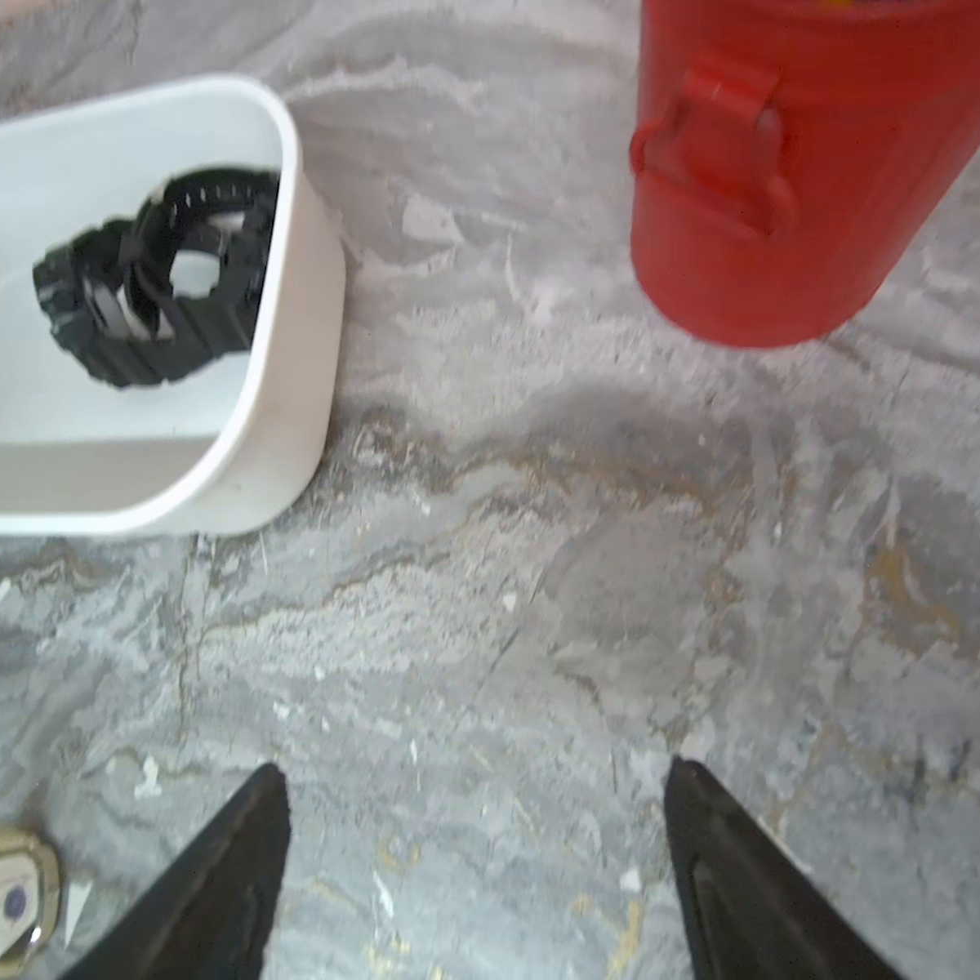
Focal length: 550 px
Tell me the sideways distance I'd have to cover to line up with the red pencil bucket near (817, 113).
Close to 2.6 inches right.

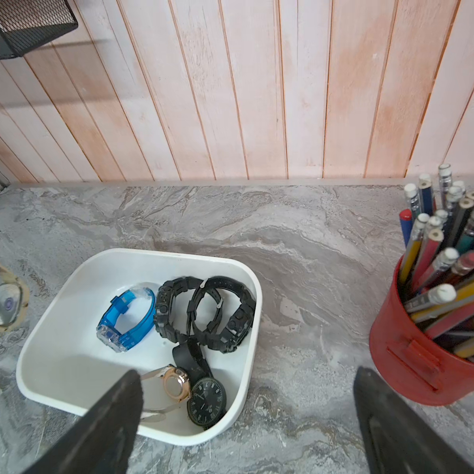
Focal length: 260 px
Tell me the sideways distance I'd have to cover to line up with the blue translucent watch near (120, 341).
Close to 6.1 inches left.

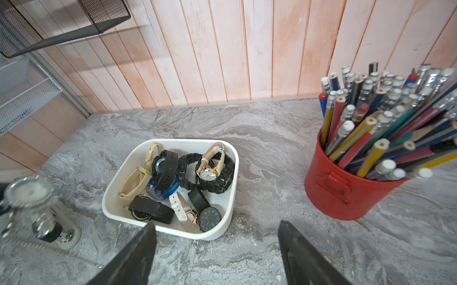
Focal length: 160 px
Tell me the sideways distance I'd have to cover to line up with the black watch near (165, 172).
Close to 3.9 inches left.

